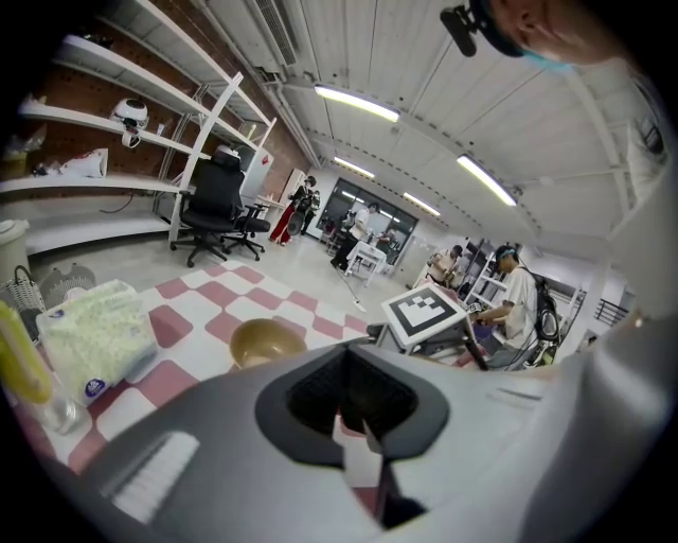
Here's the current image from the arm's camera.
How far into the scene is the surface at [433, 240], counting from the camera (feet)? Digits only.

15.1

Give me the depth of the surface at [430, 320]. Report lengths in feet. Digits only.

0.4

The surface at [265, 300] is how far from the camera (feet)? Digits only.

1.2

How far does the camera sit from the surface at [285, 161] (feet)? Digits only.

11.9

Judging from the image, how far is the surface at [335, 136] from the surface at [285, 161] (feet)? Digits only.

4.7

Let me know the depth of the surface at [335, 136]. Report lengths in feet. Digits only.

10.7

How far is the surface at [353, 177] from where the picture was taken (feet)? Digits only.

15.3

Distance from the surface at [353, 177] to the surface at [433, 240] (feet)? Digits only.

10.7

